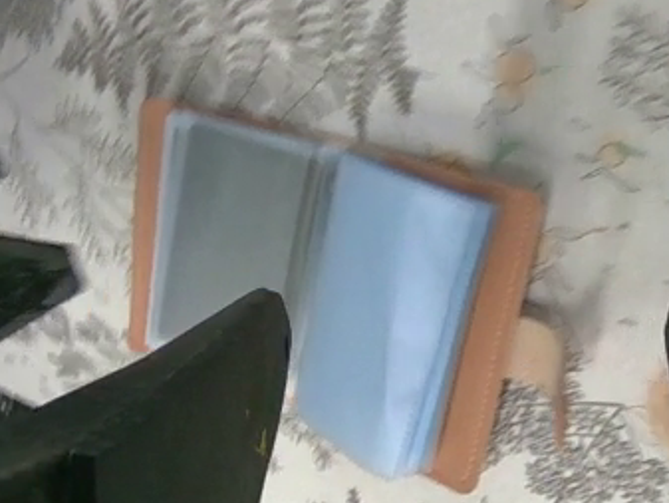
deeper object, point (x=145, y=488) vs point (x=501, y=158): point (x=501, y=158)
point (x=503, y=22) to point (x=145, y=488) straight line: 216 mm
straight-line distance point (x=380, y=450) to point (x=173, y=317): 105 mm
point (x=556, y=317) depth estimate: 283 mm
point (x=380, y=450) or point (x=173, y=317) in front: point (x=380, y=450)
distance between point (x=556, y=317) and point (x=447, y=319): 39 mm
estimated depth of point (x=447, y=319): 275 mm
